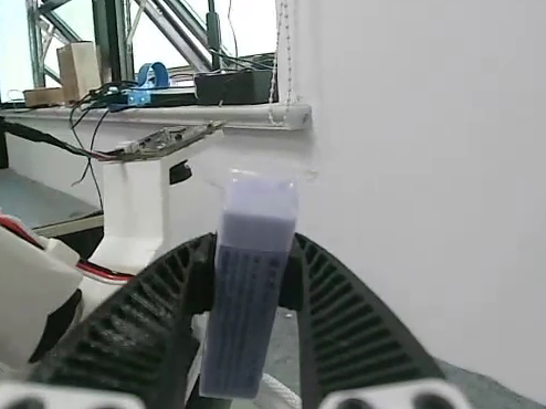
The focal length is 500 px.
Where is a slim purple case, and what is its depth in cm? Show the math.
Location: (245, 321)
Edge pixels: (215, 282), (278, 293)
Span in pixels = sqrt((278 - 215)**2 + (293 - 282)**2) = 64 px
Real span ~ 1.6 cm
Distance = focal length * real span / span in pixels = 500 * 1.6 / 64 = 12.5 cm
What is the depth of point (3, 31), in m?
2.52
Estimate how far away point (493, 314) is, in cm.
51.8
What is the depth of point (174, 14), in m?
1.44
